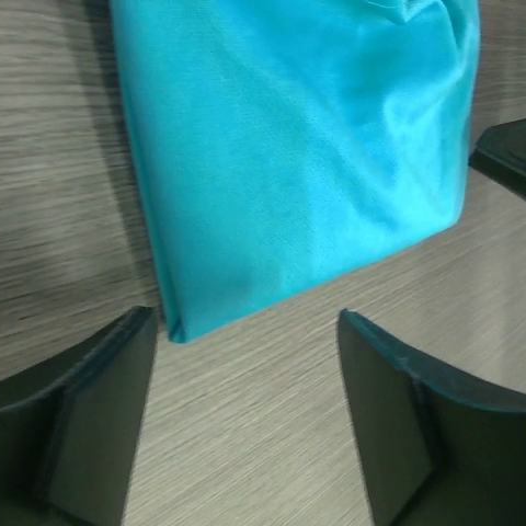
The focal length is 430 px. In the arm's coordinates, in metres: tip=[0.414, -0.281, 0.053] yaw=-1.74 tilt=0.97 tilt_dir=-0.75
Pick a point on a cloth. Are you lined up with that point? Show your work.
Cloth: pixel (299, 126)
Where the gripper would land if lowered vertically: (210, 307)
Offset right in the picture ≈ 0.033 m
Offset up in the picture ≈ 0.070 m
Picture right, in the arm's axes = (cos(yaw), sin(yaw)) = (cos(-1.74), sin(-1.74)) = (-0.168, -0.986)
Picture up, in the arm's axes = (-sin(yaw), cos(yaw)) = (0.986, -0.168)
Move = offset right · picture right + offset up · picture up = 0.033 · (-0.168, -0.986) + 0.070 · (0.986, -0.168) = (0.063, -0.044) m
Target = tip + move = (0.414, -0.281) + (0.063, -0.044) = (0.477, -0.325) m
Distance to move = √(0.063² + (-0.044)²) = 0.077 m
Lined up (within 0.02 m)? 0.077 ≥ 0.02, so no
